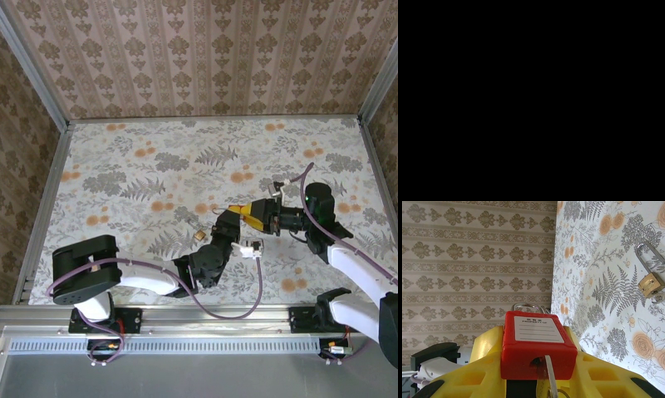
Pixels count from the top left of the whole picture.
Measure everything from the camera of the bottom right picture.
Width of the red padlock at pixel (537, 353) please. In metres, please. 0.037 m wide.
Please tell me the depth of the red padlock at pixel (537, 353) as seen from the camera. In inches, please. Depth: 3.1 in.
